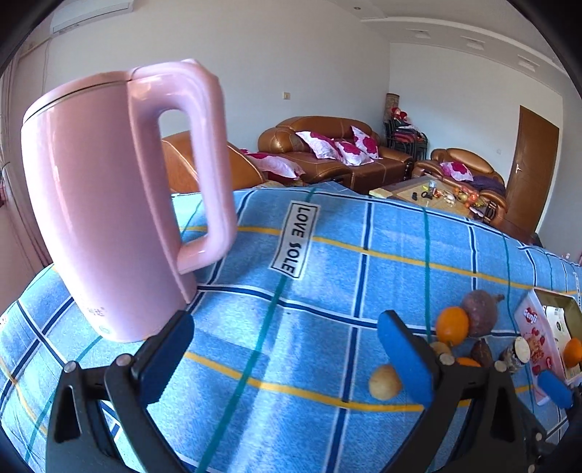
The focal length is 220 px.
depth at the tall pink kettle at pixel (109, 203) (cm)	11
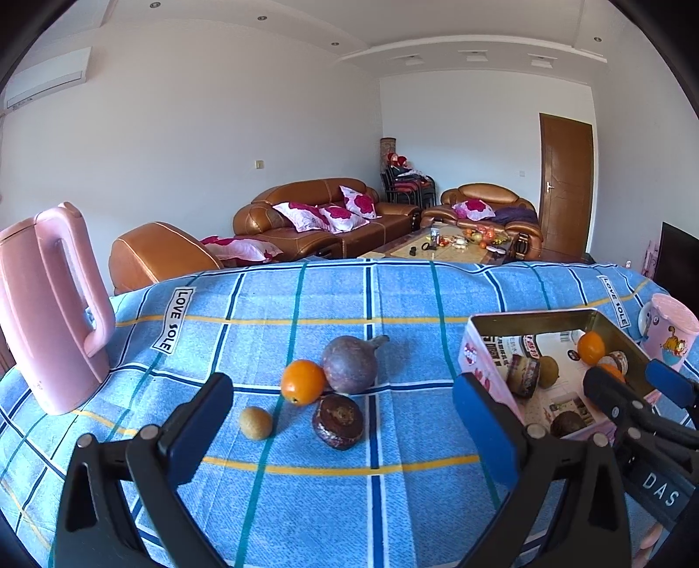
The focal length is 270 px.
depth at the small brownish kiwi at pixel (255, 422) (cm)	17
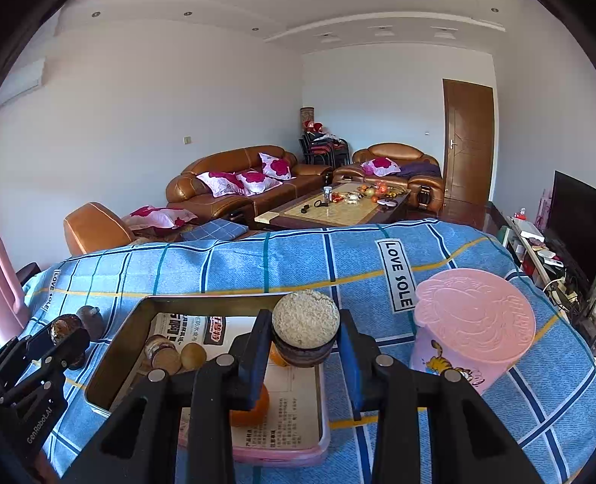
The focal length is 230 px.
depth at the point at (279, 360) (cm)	18
